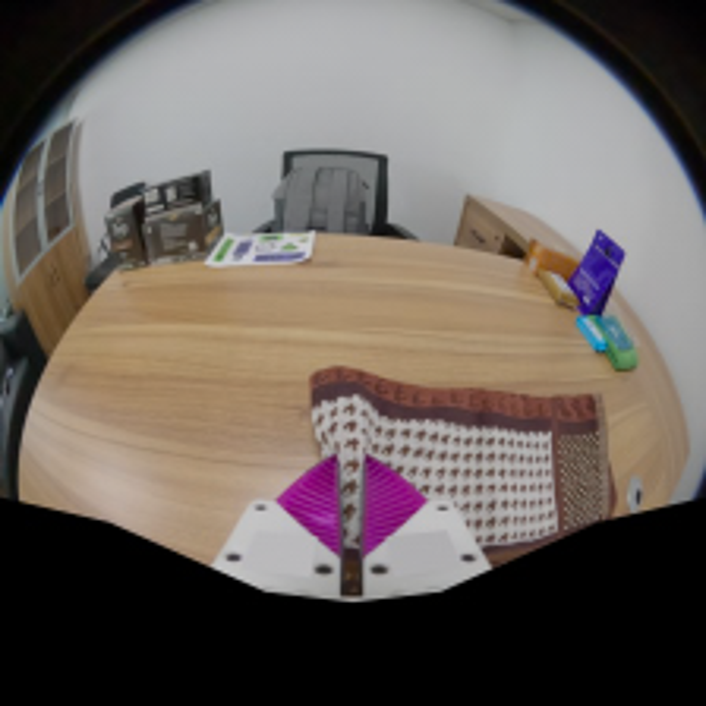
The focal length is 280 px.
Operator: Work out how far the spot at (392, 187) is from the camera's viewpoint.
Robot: ~53.4 in
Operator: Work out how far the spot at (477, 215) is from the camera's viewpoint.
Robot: ~41.2 in
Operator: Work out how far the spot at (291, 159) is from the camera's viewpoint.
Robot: ~33.4 in
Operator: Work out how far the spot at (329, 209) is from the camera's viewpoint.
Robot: ~32.4 in
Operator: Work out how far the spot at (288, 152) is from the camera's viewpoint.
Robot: ~33.1 in
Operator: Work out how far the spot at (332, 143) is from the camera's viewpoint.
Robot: ~45.3 in
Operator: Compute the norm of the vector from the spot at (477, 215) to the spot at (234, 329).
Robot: ~46.2 in
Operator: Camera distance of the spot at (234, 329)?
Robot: ~12.6 in
